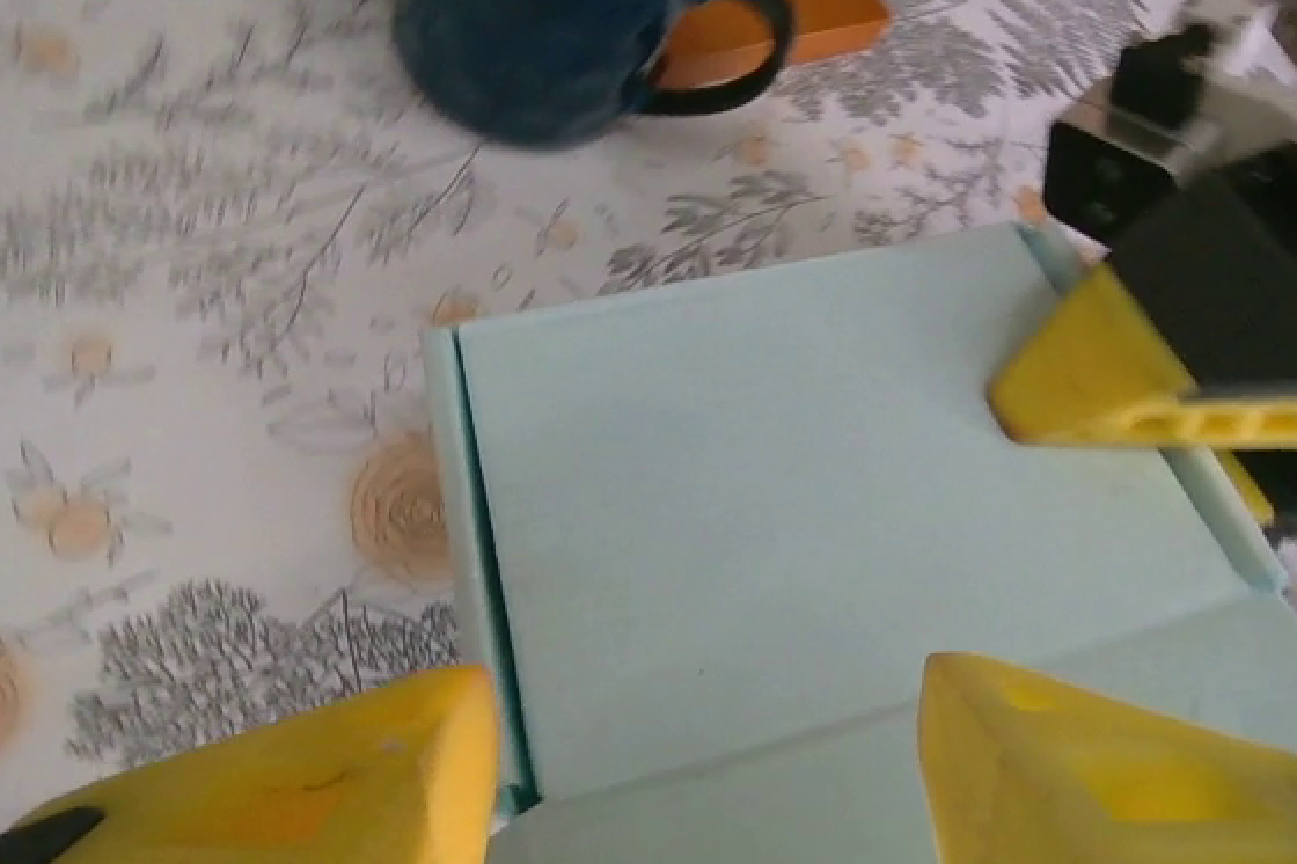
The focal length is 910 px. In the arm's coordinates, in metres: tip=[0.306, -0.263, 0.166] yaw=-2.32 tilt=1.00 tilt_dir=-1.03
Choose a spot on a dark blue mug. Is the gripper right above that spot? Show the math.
Dark blue mug: at (563, 47)
Going straight down, the gripper lands at: (538, 764)
Gap right in the picture ≈ -0.005 m (measured in the arm's xy plane; from this camera angle, the point appears right of the landing spot)
Gap up in the picture ≈ 0.184 m
Picture right, in the arm's axes = (cos(yaw), sin(yaw)) = (cos(-2.32), sin(-2.32)) = (-0.681, -0.732)
Picture up, in the arm's axes = (-sin(yaw), cos(yaw)) = (0.732, -0.681)
Move = gap right × picture right + gap up × picture up = -0.005 × (-0.681, -0.732) + 0.184 × (0.732, -0.681) = (0.138, -0.122) m
New position = tip + move = (0.306, -0.263) + (0.138, -0.122) = (0.444, -0.385) m
Distance to move = √(0.138² + (-0.122)²) = 0.184 m
Lined up (within 0.02 m)? 0.184 ≥ 0.02, so no
